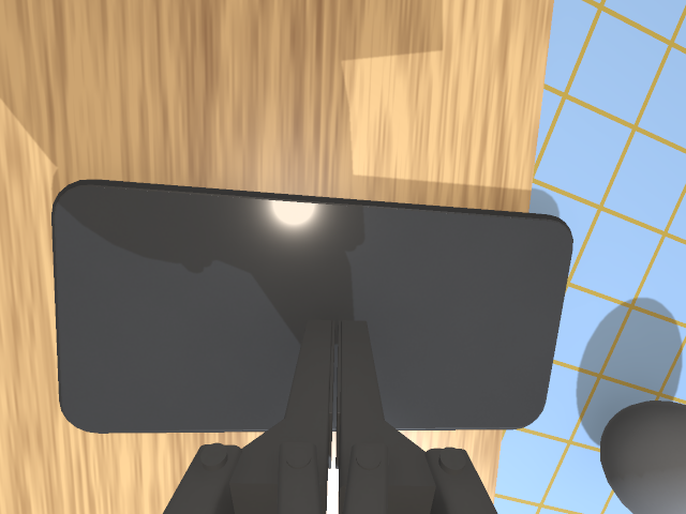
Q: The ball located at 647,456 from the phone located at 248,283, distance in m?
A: My estimate is 0.137 m.
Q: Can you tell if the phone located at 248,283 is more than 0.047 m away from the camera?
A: Yes.
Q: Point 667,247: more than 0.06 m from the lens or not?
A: Yes.
